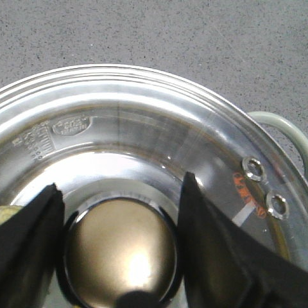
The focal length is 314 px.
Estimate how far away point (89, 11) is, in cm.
41.5
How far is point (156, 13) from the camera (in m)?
0.423
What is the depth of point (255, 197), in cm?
19.4
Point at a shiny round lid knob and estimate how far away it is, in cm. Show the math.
Position in the image: (118, 250)
Edges: (64, 261), (176, 243)
Size in pixels = √((176 − 64)² + (261 − 243)²) = 113 px
Real size ≈ 3.8 cm
Distance = focal length × real size ÷ size in pixels = 314 × 3.8 ÷ 113 = 10.6 cm
